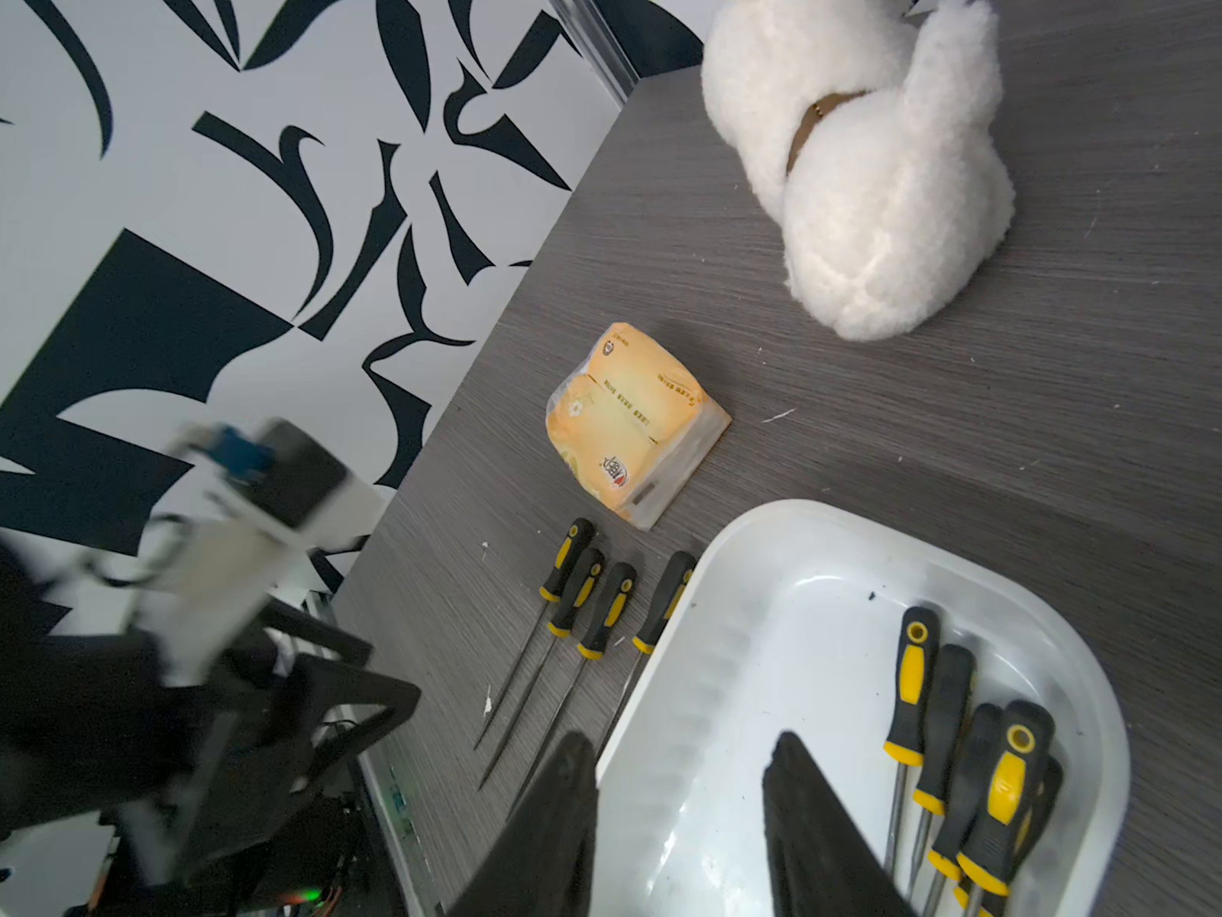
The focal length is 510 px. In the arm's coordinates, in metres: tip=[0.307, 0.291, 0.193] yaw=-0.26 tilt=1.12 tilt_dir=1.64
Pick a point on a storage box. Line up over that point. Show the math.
Storage box: at (776, 636)
Going straight down, the gripper lands at: (910, 783)
Gap right in the picture ≈ -0.056 m
Gap up in the picture ≈ 0.063 m
Picture right, in the arm's axes = (cos(yaw), sin(yaw)) = (cos(-0.26), sin(-0.26)) = (0.966, -0.257)
Picture up, in the arm's axes = (-sin(yaw), cos(yaw)) = (0.257, 0.966)
Move = gap right × picture right + gap up × picture up = -0.056 × (0.966, -0.257) + 0.063 × (0.257, 0.966) = (-0.038, 0.075) m
Target = tip + move = (0.307, 0.291) + (-0.038, 0.075) = (0.269, 0.366) m
Distance to move = √((-0.038)² + 0.075²) = 0.084 m
Lined up to begin with (within 0.02 m)? 0.084 ≥ 0.02, so no
